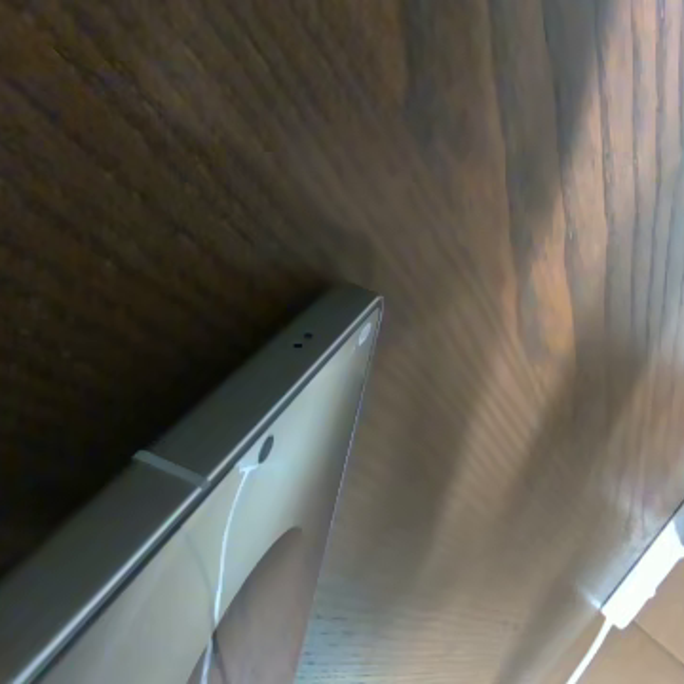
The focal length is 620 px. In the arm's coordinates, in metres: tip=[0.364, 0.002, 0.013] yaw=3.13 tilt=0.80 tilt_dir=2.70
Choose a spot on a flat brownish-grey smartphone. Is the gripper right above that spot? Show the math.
Flat brownish-grey smartphone: pixel (247, 523)
Where the gripper would land: (284, 433)
Gap right in the image ≈ -0.017 m
Gap up in the image ≈ 0.014 m (measured in the arm's xy plane; from this camera angle, the point appears below the landing spot)
Image right, in the arm's axes = (cos(yaw), sin(yaw)) = (cos(3.13), sin(3.13)) = (-1.000, 0.012)
Image up, in the arm's axes = (-sin(yaw), cos(yaw)) = (-0.012, -1.000)
Move = gap right * image right + gap up * image up = -0.017 * (-1.000, 0.012) + 0.014 * (-0.012, -1.000) = (0.017, -0.014) m
Goal = tip + move = (0.364, 0.002) + (0.017, -0.014) = (0.381, -0.012) m
Length of the move = sqrt(0.017^2 + (-0.014)^2) = 0.022 m
Lined up (within 0.02 m)? 0.022 >= 0.02, so no
